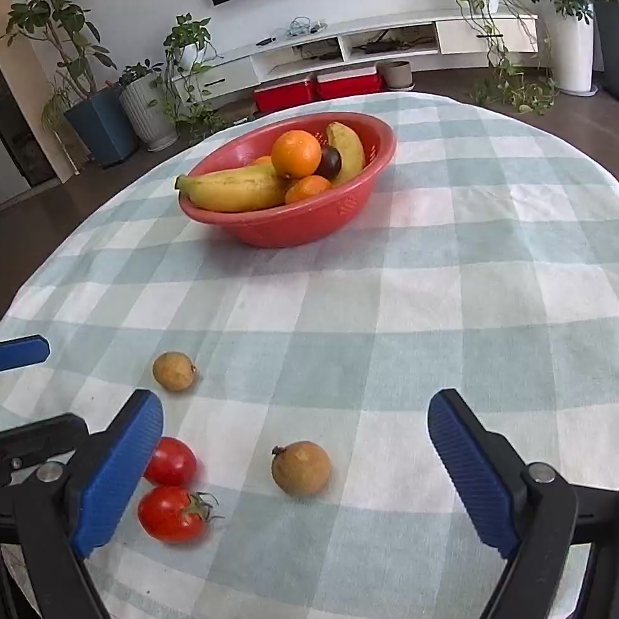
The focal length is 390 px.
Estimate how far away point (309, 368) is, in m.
0.226
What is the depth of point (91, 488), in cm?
6.7
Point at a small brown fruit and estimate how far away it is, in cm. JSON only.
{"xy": [301, 468], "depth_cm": 15.8}
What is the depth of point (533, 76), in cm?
154.7
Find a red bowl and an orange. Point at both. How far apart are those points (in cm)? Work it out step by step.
Red bowl: pixel (297, 224), depth ≈ 27.8 cm
Orange: pixel (297, 150), depth ≈ 27.3 cm
Offset across the image ≈ 5.6 cm
Depth offset = 27.8 − 27.3 = 0.5 cm
Distance = √(offset across the image² + depth offset²) = √(5.6² + 0.5²) = 5.6 cm
